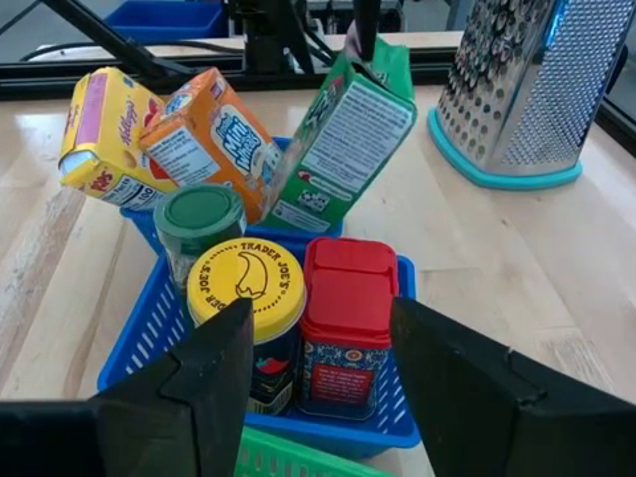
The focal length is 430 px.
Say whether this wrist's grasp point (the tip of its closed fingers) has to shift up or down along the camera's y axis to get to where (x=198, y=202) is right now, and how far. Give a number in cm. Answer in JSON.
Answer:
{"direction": "up", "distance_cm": 3.8}

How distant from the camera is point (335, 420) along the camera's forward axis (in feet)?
0.767

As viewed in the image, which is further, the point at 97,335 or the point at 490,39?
the point at 490,39

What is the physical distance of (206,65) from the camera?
0.553 m

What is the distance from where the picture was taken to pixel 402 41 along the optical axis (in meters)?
0.644

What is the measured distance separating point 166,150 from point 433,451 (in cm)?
21.0

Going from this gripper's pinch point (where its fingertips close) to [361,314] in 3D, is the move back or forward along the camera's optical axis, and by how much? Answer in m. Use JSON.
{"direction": "forward", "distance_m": 0.086}

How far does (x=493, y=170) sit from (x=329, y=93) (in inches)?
8.80

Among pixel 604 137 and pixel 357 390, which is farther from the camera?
pixel 604 137

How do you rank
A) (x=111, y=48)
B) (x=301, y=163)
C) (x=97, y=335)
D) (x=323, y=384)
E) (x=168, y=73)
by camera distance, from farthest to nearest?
1. (x=168, y=73)
2. (x=111, y=48)
3. (x=97, y=335)
4. (x=301, y=163)
5. (x=323, y=384)

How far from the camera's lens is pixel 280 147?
0.351 m

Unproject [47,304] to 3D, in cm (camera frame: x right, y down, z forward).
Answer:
(-19.6, 4.7, 29.1)

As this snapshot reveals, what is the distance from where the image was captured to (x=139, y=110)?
253 millimetres

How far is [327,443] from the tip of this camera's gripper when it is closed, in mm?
109

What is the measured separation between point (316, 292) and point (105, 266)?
20.1cm

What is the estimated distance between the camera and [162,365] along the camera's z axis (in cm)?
6.7

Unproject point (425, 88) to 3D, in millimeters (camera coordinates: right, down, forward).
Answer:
(134, -189, 554)

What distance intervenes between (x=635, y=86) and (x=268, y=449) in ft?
10.286

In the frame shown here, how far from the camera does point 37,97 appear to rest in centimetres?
50.5

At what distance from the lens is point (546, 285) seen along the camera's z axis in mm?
327

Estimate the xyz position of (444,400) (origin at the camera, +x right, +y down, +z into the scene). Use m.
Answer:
(0.023, 0.030, 0.081)

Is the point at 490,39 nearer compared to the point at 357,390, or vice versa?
the point at 357,390

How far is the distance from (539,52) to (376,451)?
31.1 centimetres

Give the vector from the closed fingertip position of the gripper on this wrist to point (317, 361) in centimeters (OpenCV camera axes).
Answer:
(-0.1, 3.8, 9.2)

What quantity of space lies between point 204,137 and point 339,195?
0.086 meters

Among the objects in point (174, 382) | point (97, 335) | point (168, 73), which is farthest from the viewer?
point (168, 73)

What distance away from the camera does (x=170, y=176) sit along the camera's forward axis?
0.819 ft
